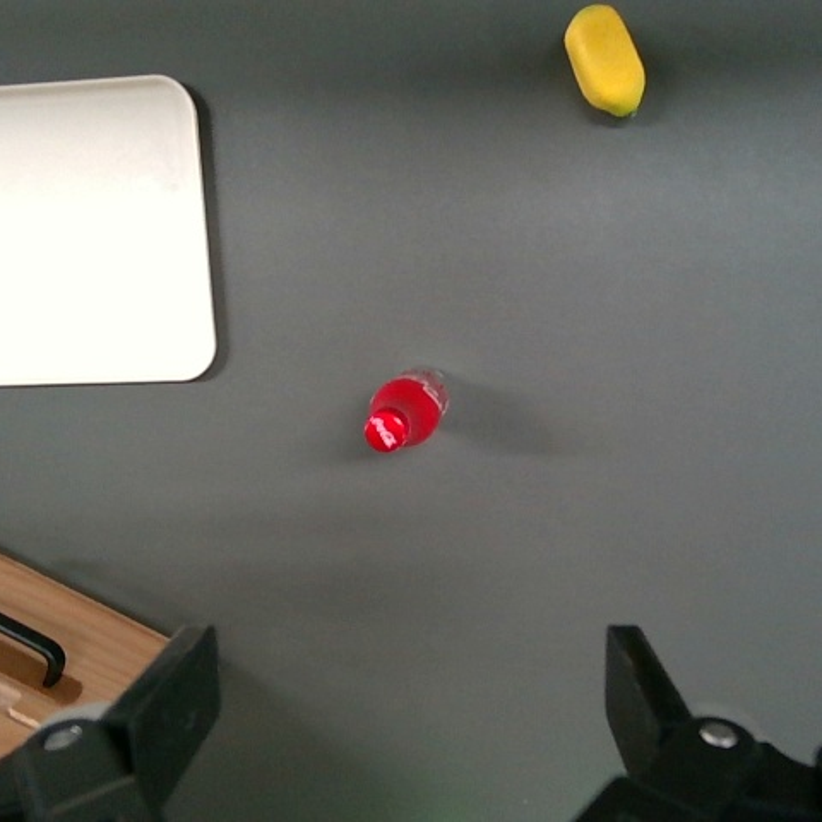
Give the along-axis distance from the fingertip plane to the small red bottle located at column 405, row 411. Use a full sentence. The small red bottle located at column 405, row 411 lies ahead of the gripper tips, along the gripper axis, by 283 mm.
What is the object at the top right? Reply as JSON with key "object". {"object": "yellow fruit, possibly a mango"}
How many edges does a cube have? Twelve edges
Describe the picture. A robot gripper's view of a gray surface with a red-capped bottle in the middle, a yellow fruit, a white tray and part of a wooden item with a black handle.
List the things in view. Red bottle, yellow fruit, white tray, wooden item with black handle, gripper fingers
